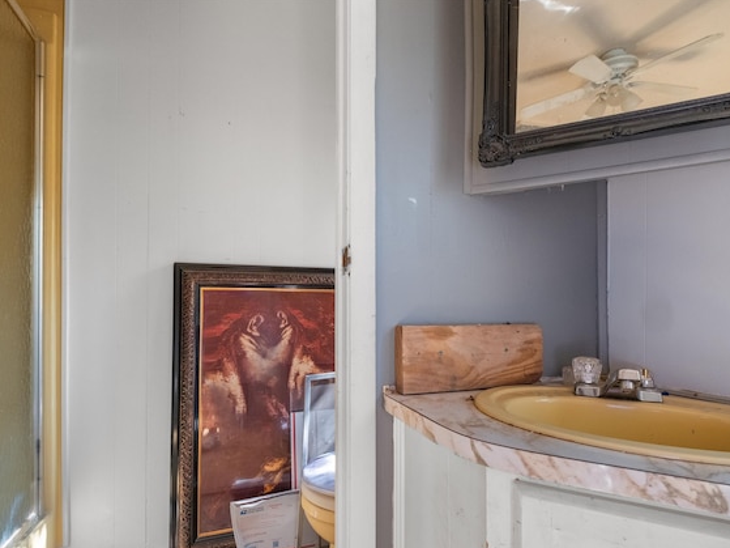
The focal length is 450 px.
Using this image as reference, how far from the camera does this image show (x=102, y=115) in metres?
1.73

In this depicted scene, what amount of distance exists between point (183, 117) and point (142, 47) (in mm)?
301

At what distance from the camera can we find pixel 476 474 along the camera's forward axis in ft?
2.04

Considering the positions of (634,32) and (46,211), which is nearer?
(634,32)

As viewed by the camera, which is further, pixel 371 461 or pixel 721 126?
pixel 371 461

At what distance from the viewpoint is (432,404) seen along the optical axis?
2.56ft

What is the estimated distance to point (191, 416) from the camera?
1748 millimetres

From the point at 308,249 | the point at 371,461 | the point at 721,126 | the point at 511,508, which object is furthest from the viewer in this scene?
the point at 308,249

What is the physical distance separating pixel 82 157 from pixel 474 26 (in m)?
1.52

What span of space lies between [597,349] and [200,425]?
144 cm

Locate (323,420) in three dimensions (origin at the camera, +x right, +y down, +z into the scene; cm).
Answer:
(-18, 63, 192)

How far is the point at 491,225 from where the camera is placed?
3.24 ft

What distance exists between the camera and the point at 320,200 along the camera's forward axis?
2.05m

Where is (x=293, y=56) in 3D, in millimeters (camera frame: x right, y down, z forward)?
(-324, -977, 2020)

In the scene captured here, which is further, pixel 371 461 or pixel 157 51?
pixel 157 51

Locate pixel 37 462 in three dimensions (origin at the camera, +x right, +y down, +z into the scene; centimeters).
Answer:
(-115, 66, 157)

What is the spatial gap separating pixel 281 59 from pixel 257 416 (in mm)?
1550

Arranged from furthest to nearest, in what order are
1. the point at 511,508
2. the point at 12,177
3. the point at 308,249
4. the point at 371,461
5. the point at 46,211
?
the point at 308,249
the point at 46,211
the point at 12,177
the point at 371,461
the point at 511,508

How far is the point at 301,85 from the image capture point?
203 cm

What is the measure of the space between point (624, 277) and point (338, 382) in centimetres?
69

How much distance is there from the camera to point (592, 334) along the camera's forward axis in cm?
107

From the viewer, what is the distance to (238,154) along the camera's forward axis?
1920 millimetres
